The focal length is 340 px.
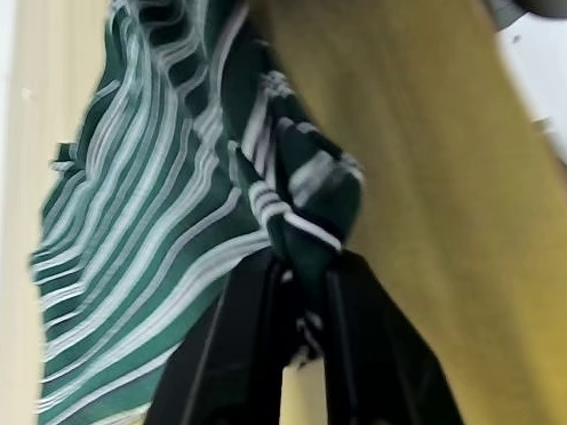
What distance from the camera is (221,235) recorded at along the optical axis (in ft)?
0.444

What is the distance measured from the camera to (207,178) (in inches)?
5.76

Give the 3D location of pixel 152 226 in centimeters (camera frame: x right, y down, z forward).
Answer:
(-6.8, 0.8, 18.1)

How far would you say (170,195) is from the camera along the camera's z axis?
0.558 ft

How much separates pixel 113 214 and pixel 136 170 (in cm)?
3.9

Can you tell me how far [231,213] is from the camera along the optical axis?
0.131m

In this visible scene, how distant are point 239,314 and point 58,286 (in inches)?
10.42

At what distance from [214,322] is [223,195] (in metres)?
0.077

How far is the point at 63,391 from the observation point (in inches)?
9.16

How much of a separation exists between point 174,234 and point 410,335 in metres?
0.125

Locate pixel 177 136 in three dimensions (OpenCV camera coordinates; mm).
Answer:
(-51, -37, 169)

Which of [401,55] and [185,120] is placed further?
[185,120]

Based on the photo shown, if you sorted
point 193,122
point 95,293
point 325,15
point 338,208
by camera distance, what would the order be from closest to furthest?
point 338,208 → point 325,15 → point 193,122 → point 95,293

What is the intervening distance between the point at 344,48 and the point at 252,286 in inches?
3.35

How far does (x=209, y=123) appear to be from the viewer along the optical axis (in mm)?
147

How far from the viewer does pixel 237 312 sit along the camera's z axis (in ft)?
0.213

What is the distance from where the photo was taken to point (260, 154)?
0.098m

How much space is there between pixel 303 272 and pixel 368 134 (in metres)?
0.048

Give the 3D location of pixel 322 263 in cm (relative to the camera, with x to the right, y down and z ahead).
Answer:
(0.9, 1.1, 7.7)

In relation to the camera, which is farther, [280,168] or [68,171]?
[68,171]

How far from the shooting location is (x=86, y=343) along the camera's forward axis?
22.3 cm

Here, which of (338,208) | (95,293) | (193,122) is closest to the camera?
(338,208)

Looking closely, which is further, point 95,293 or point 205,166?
point 95,293
